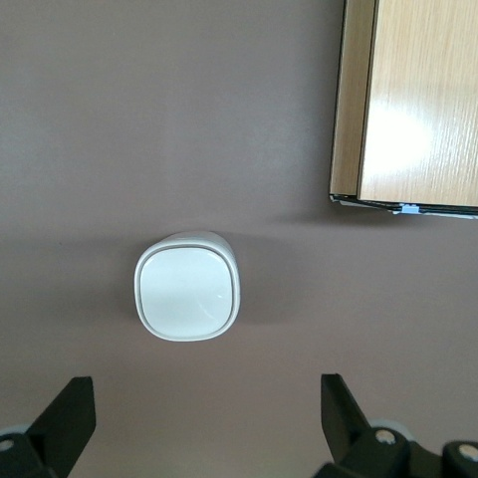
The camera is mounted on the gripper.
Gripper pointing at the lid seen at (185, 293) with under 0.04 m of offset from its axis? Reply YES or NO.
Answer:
NO
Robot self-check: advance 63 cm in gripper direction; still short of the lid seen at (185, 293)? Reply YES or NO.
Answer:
NO
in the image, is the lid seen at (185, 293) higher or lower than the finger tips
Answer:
higher
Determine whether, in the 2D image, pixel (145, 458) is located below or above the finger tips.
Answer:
below
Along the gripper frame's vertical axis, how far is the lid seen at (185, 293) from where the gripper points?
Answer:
down by 0.056 m
